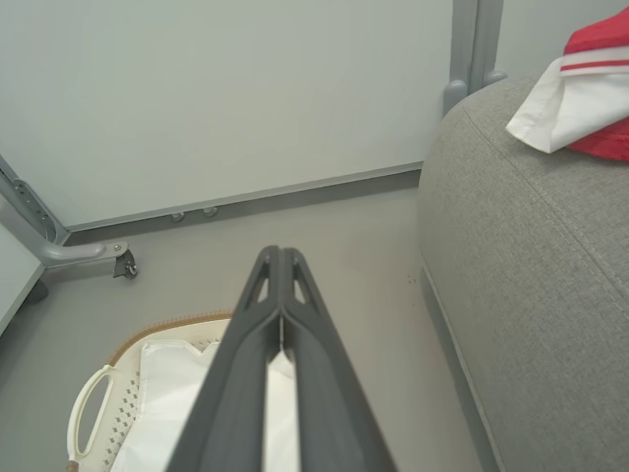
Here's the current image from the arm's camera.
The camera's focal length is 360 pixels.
The distance from the camera to the point at (340, 214) is 810 mm.
The range offset of the point at (372, 195) beyond the point at (458, 217) is 467 mm.
Checking the point at (564, 361) against the point at (349, 31), the one with less depth is the point at (564, 361).
